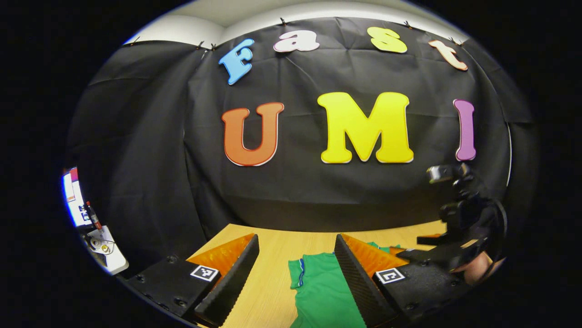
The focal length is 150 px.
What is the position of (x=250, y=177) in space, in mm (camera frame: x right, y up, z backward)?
(-140, -49, -511)

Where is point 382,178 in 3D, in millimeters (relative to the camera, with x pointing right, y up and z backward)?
(330, -51, -437)

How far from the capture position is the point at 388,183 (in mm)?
437

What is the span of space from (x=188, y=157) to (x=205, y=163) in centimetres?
11.6

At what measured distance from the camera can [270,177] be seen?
1.643 ft

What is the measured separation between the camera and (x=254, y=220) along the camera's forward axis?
53.9 centimetres

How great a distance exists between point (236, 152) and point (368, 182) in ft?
1.597

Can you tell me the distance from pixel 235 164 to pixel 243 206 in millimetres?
192

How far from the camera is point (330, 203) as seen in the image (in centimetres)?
48.3

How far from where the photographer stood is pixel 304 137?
1.525 ft

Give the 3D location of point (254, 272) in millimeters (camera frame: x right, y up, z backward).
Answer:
(-94, -323, -281)

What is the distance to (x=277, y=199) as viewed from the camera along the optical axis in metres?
0.509

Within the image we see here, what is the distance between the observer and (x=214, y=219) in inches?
23.09

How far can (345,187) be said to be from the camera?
464 millimetres

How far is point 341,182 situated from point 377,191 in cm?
14.8

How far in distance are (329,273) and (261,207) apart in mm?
360

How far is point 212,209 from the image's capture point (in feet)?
1.897

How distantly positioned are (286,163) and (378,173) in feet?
1.064
